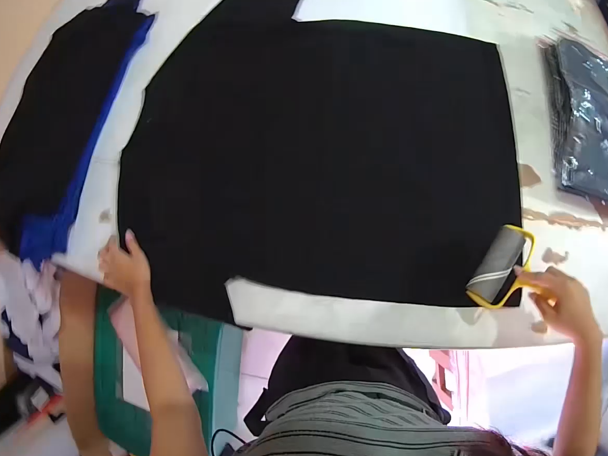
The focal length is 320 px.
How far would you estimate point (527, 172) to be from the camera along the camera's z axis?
44.0 cm

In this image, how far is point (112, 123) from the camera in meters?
0.555

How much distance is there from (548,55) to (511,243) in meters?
0.458

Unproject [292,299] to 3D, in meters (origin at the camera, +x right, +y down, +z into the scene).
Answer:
(-0.018, 0.102, 0.455)

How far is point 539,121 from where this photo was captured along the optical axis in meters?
0.449

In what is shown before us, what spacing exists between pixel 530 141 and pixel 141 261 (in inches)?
27.12

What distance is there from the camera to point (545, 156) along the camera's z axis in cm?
43.6

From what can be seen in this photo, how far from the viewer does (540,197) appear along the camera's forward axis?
16.98 inches

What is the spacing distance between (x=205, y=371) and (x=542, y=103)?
1044 millimetres

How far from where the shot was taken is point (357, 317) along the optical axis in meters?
0.436

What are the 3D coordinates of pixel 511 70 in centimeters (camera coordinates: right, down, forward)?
(40.0, -31.0, 47.6)

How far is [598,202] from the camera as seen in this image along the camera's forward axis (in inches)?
16.09

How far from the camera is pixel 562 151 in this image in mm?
411

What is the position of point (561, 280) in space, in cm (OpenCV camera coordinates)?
(30.2, 7.1, 28.8)

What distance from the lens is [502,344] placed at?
40.8 cm
